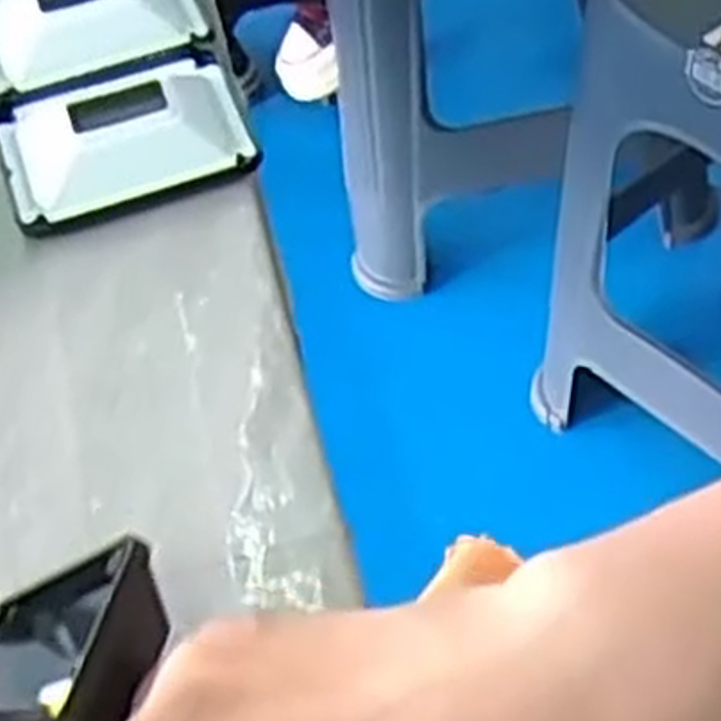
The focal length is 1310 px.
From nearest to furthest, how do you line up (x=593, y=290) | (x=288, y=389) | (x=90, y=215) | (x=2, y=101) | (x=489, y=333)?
(x=288, y=389)
(x=90, y=215)
(x=2, y=101)
(x=593, y=290)
(x=489, y=333)

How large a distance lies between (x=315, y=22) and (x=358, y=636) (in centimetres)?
116.4

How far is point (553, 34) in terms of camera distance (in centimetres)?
152.0

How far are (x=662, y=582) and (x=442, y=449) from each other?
1.108m

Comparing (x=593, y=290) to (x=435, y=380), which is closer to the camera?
(x=593, y=290)

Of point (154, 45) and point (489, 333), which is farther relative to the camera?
point (489, 333)

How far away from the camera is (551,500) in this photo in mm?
1265

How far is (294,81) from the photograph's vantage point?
140.5 cm

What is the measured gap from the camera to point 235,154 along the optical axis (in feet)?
1.447

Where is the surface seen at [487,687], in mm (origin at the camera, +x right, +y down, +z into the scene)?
(23, 59, 232)

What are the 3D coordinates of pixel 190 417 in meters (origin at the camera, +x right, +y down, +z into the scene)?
(-0.047, 0.017, 0.382)

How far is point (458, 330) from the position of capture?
138.9 cm

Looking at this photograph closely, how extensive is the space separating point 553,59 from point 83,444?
4.033ft

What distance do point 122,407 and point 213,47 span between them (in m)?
0.159

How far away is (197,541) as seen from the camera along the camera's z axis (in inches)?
13.80

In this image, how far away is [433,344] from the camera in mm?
1394

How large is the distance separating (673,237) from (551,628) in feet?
4.061

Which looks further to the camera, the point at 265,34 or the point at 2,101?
the point at 265,34

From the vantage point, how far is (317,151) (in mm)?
1538

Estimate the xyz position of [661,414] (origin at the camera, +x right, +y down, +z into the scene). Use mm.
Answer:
(265, 47, 1133)

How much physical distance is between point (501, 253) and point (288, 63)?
11.54 inches

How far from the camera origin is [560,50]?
151.1cm

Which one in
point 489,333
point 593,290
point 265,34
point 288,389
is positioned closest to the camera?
point 288,389
